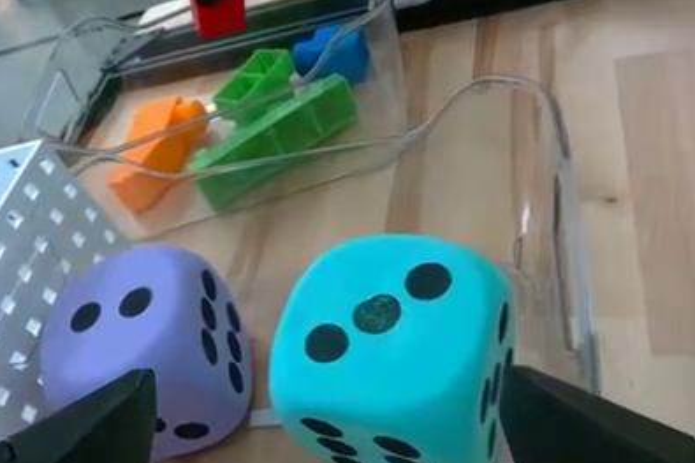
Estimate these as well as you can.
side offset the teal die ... 3.0 cm to the right
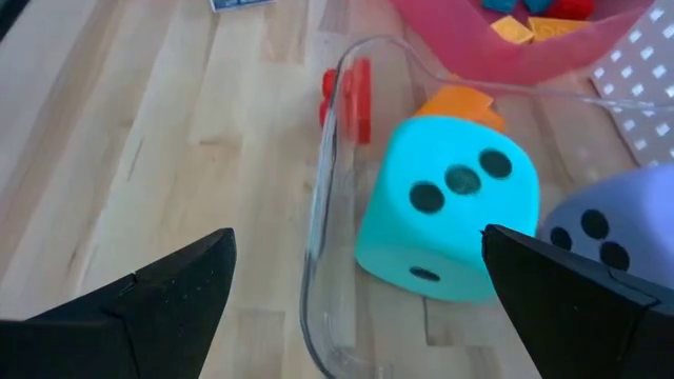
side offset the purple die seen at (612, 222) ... 13.5 cm to the right
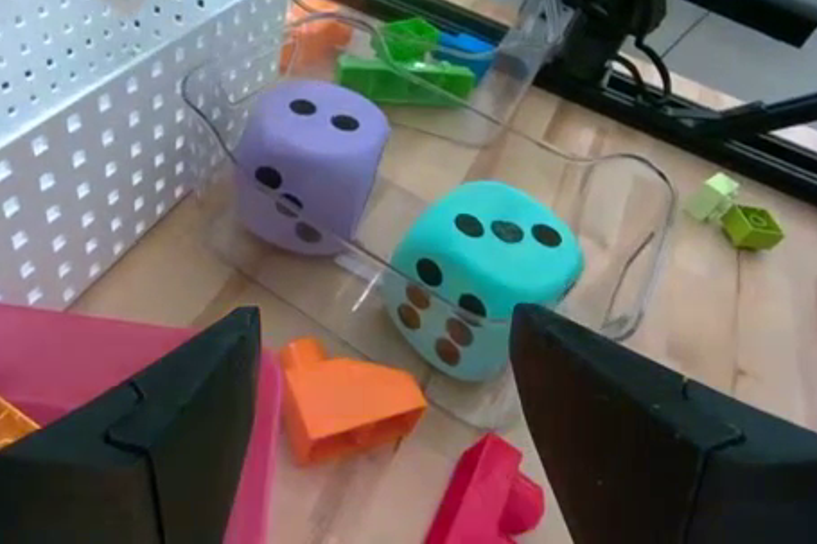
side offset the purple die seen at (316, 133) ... 2.4 cm to the left
